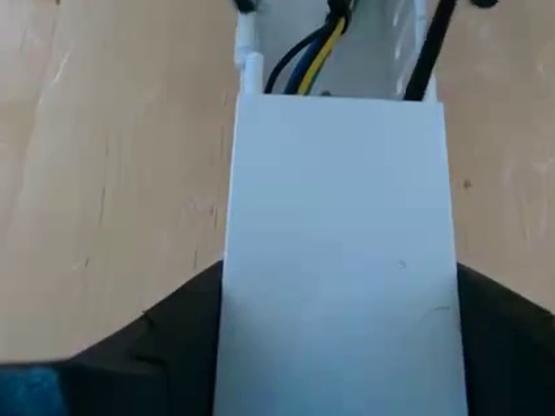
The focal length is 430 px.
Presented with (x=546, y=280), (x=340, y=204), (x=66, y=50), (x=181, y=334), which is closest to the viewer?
(x=181, y=334)

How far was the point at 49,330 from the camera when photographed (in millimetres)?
125

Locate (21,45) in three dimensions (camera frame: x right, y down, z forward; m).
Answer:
(-0.089, -0.057, 0.152)

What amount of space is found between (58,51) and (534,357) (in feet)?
0.543

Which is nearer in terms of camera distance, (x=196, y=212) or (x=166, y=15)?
(x=196, y=212)

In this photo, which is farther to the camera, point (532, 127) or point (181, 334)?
point (532, 127)

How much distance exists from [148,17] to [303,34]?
56 millimetres

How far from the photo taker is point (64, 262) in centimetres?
13.0

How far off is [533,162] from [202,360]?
127 mm

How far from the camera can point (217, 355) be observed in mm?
85

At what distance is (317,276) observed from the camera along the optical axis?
0.088m

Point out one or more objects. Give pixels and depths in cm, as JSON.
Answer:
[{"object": "flat white cover", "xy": [338, 253], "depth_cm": 8.9}]

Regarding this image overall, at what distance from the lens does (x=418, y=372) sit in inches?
3.22

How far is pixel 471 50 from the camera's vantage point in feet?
0.505

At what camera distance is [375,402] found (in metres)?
0.080

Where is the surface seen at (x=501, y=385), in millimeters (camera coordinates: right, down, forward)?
(42, 33, 77)

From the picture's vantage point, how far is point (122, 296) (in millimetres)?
128

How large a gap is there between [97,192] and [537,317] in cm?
12.4
